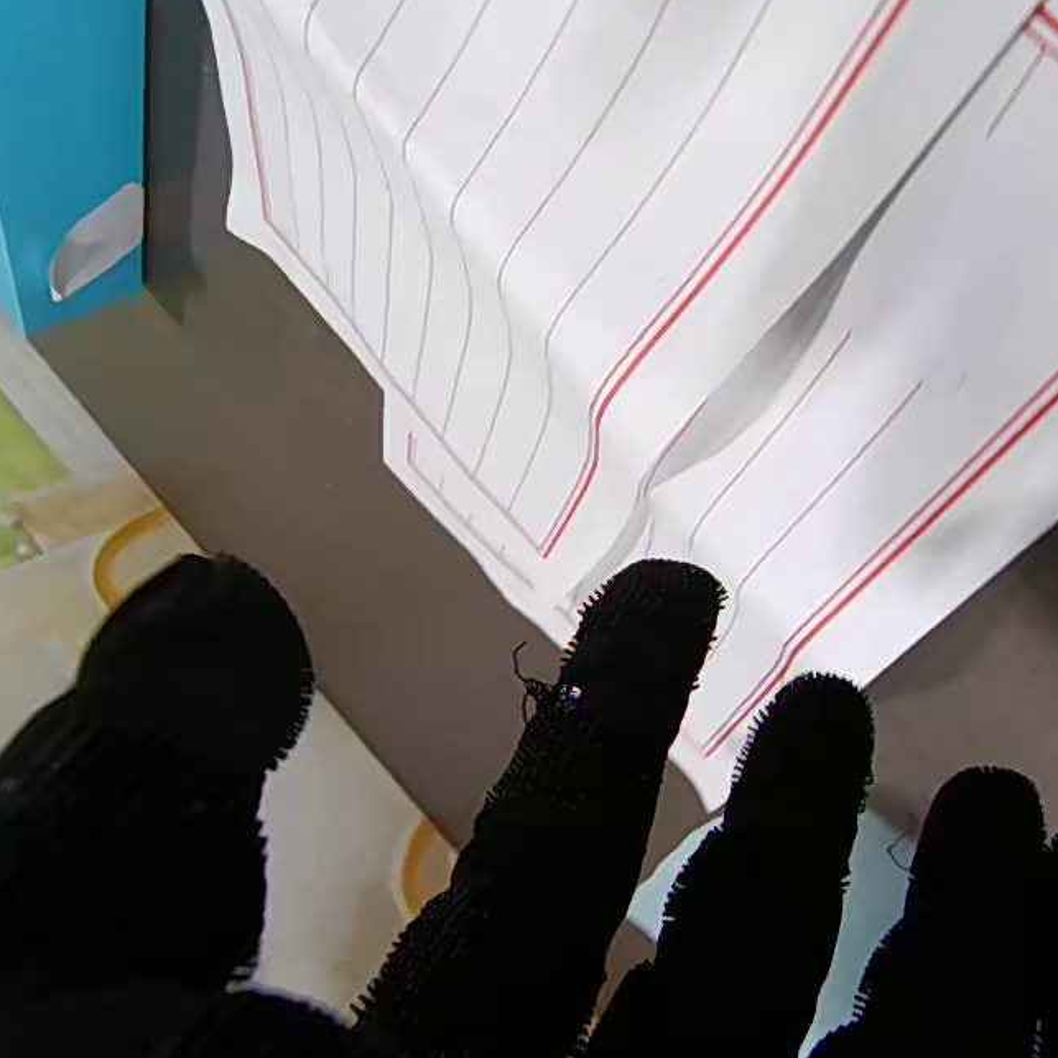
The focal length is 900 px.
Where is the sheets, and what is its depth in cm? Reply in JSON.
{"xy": [752, 259], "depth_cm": 17.4}
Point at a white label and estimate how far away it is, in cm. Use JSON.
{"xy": [96, 239], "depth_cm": 35.9}
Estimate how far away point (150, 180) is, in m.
0.349
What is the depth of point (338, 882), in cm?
52.5
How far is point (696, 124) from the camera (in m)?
0.165
